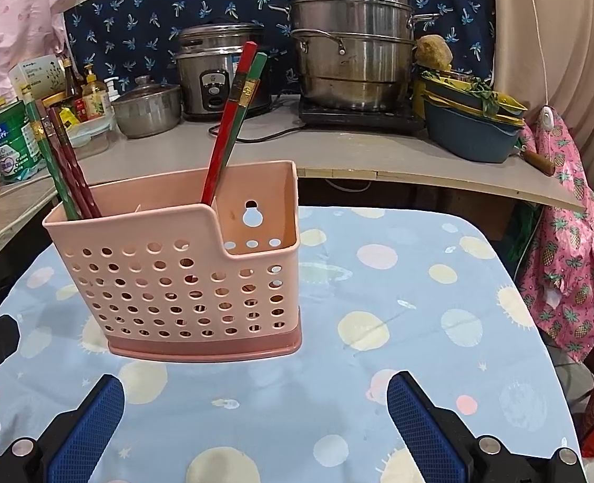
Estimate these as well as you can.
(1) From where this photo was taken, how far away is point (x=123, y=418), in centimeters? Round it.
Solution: 21
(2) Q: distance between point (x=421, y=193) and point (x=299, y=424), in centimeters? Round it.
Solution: 53
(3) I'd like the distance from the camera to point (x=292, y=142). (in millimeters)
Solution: 624
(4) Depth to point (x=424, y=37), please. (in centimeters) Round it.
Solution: 67
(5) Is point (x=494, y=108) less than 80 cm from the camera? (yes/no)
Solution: yes
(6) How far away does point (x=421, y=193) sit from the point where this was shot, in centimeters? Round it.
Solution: 62
